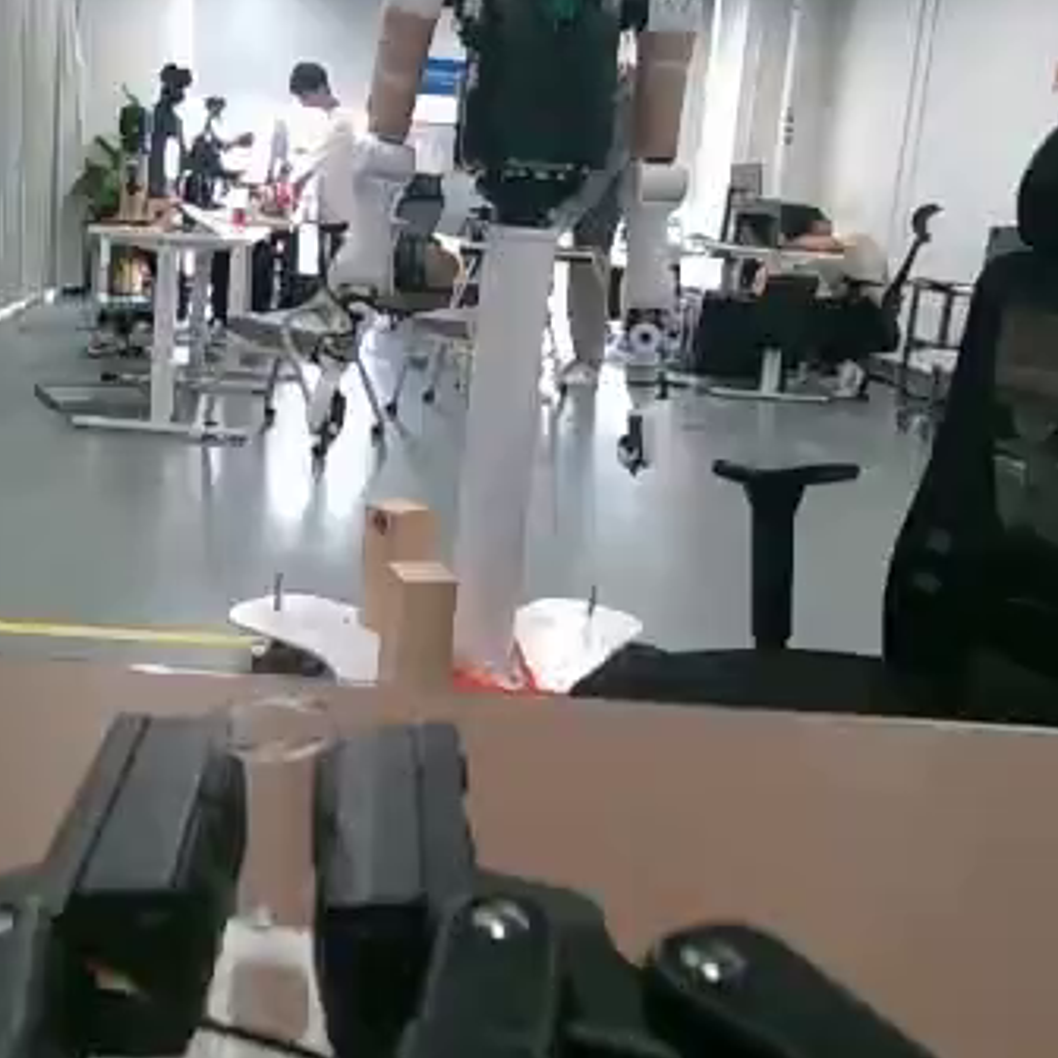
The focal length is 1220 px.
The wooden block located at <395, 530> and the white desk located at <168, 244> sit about 94 in from each other.
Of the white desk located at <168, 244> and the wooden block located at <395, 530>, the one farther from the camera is the white desk.
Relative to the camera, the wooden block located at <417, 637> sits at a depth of 74 in.
